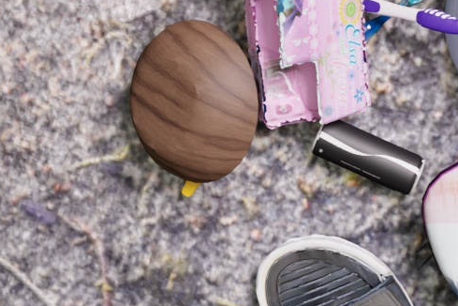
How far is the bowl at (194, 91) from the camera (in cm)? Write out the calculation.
Edge pixels: (197, 20), (197, 182)
True size ≈ 11.6 cm
Size in the image = 182 - 20 = 162 px
Focal length ≈ 860 px
Distance from the camera = focal length * true size / size in the image = 860 * 11.6 / 162 = 61.6 cm
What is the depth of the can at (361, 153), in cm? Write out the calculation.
Edge pixels: (317, 133), (419, 178)
True size ≈ 8.3 cm
Size in the image = sqrt((419 - 317)^2 + (178 - 133)^2) = 111 px
Distance from the camera = focal length * true size / size in the image = 860 * 8.3 / 111 = 64.3 cm
